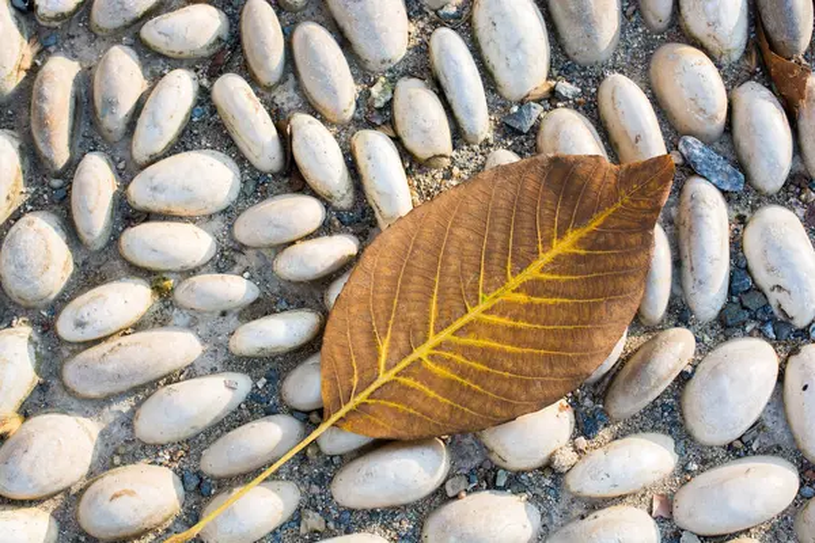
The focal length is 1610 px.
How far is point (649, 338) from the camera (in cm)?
52.9
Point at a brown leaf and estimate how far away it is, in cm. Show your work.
Pixel: (493, 297)
Endpoints: (328, 412), (673, 173)
Size in pixels = √((673 - 328)² + (412 - 173)²) = 420 px
Actual size ≈ 13.0 cm
Distance = focal length × actual size / size in pixels = 1610 × 13.0 / 420 = 49.8 cm
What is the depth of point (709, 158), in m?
0.54
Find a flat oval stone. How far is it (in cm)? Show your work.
Pixel: (704, 247)
Endpoints: (698, 177), (708, 321)
Size in pixels = √((708 - 698)² + (321 - 177)²) = 144 px
Actual size ≈ 4.7 cm
Distance = focal length × actual size / size in pixels = 1610 × 4.7 / 144 = 52.5 cm
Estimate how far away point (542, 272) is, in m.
0.49
